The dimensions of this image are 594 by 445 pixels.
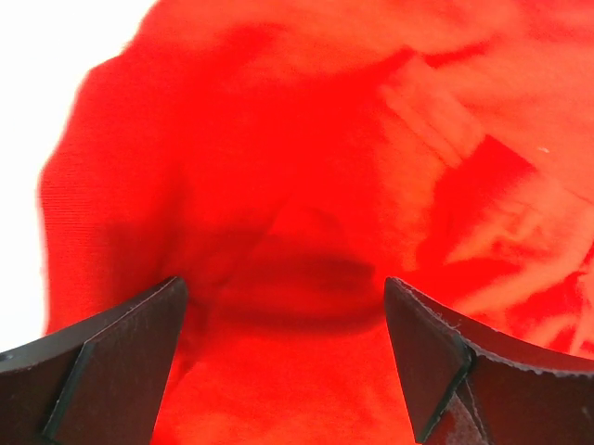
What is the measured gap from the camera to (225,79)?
130 millimetres

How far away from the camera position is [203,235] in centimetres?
14.1

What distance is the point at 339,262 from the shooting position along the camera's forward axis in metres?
0.155

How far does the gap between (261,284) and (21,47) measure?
4.60 inches

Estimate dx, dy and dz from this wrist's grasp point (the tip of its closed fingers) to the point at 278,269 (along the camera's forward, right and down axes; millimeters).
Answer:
(3, -2, -6)

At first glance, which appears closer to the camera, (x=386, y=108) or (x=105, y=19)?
(x=105, y=19)

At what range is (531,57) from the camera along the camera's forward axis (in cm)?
15.1

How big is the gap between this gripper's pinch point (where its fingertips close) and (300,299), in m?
0.015

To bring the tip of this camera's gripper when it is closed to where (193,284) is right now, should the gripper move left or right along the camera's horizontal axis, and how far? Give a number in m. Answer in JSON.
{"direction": "left", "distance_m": 0.037}

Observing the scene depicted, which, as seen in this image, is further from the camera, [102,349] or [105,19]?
[105,19]

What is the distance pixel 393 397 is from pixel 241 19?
0.172m

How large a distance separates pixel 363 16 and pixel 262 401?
16.4cm

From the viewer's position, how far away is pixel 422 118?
0.147 metres

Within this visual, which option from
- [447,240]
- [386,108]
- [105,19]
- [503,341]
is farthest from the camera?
[447,240]

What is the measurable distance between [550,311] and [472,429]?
145 millimetres

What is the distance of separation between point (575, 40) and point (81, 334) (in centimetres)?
20.8

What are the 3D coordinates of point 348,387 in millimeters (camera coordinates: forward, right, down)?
(169, 21, 76)

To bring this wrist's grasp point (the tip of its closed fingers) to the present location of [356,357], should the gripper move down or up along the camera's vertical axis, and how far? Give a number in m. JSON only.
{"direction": "down", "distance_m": 0.038}

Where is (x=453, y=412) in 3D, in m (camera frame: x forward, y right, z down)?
(0.084, 0.035, 0.044)

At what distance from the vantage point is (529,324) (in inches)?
7.18

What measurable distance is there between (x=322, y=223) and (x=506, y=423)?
9.6 cm

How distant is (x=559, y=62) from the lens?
0.154m

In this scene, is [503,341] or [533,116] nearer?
[503,341]

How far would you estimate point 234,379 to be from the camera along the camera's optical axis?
15.9 cm

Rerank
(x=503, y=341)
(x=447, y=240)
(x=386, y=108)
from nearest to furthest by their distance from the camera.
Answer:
(x=503, y=341) → (x=386, y=108) → (x=447, y=240)

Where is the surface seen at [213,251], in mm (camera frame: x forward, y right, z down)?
(144, -35, 10)

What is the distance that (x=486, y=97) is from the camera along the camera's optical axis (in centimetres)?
15.3
